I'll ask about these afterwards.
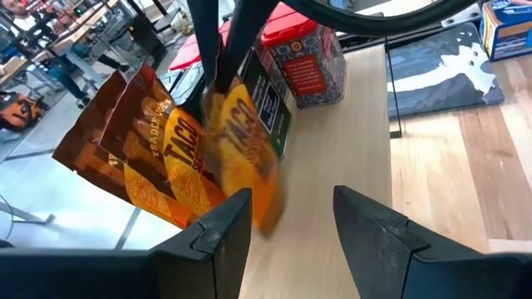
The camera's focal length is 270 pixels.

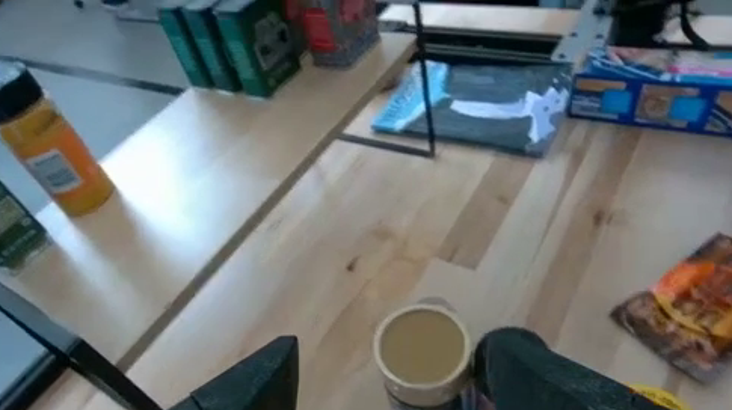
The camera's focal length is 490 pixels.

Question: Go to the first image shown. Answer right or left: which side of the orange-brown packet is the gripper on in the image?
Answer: right

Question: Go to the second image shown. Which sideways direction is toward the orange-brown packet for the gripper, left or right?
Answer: right

